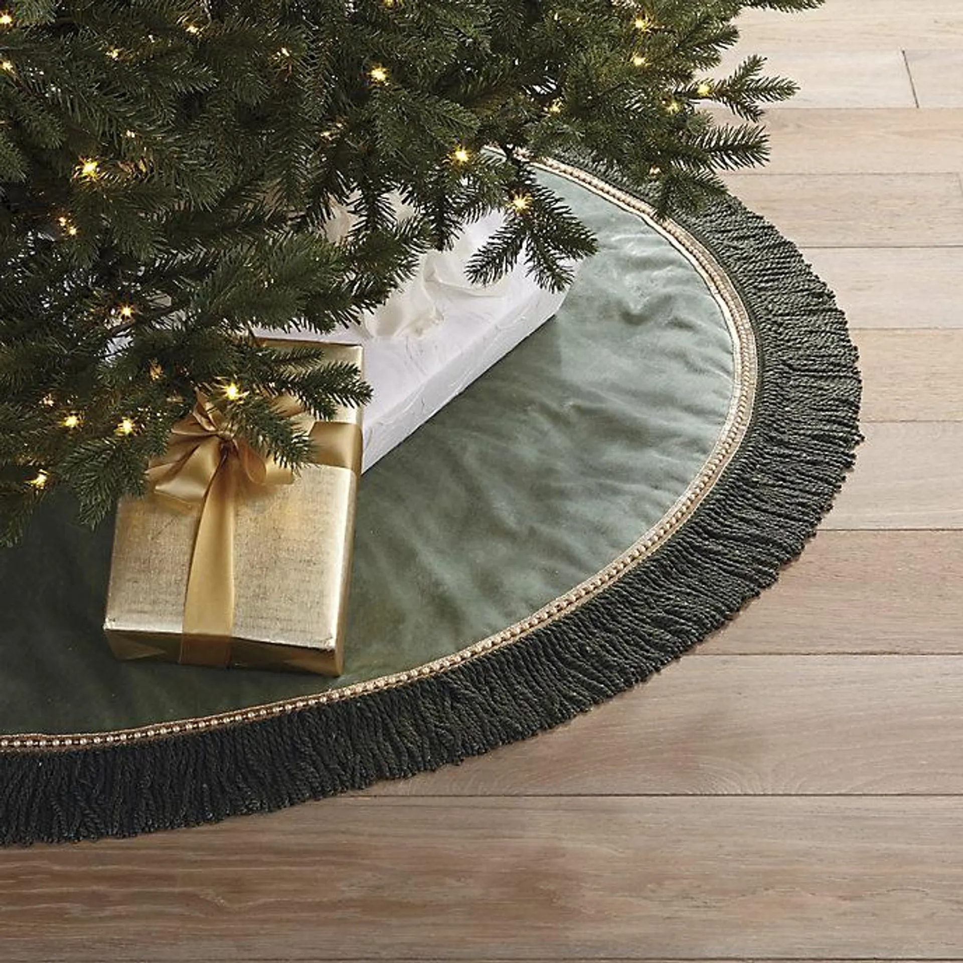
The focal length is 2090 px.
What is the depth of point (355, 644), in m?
1.884
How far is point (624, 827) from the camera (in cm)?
178.9
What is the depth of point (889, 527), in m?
1.963
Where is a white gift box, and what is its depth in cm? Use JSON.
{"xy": [436, 337], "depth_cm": 197.7}
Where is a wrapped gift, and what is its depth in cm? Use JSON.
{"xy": [240, 550], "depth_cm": 181.8}
